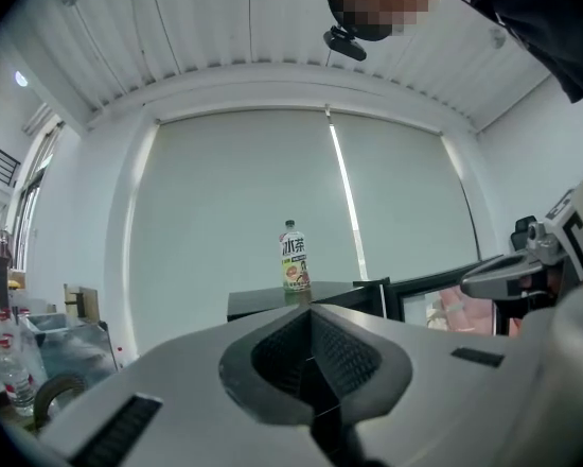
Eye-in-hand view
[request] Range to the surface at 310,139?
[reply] approximately 1.45 meters
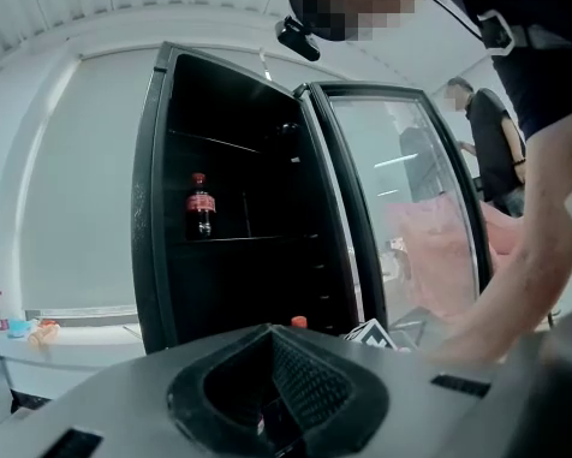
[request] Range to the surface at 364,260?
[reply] approximately 0.36 meters
